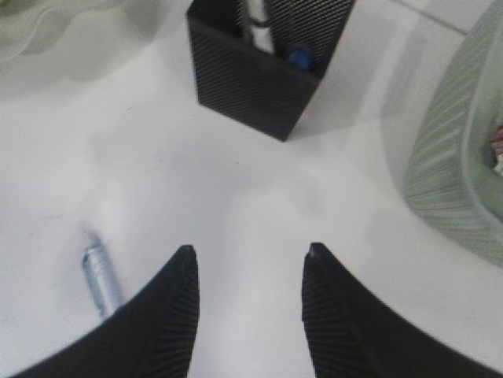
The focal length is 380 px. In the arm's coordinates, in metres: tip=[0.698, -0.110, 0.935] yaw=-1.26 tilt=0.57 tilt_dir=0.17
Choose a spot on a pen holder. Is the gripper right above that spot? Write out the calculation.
Pen holder: at (250, 86)
Where the gripper would land: (226, 240)
Offset right in the picture ≈ 0.011 m
Offset up in the picture ≈ 0.089 m
Picture right, in the arm's axes = (cos(yaw), sin(yaw)) = (cos(-1.26), sin(-1.26)) = (0.306, -0.952)
Picture up, in the arm's axes = (-sin(yaw), cos(yaw)) = (0.952, 0.306)
Move = offset right × picture right + offset up × picture up = 0.011 × (0.306, -0.952) + 0.089 × (0.952, 0.306) = (0.088, 0.017) m
Target = tip + move = (0.698, -0.110) + (0.088, 0.017) = (0.786, -0.093) m
Length of the move = √(0.088² + 0.017²) = 0.090 m
Lined up (within 0.02 m)? 0.090 ≥ 0.02, so no
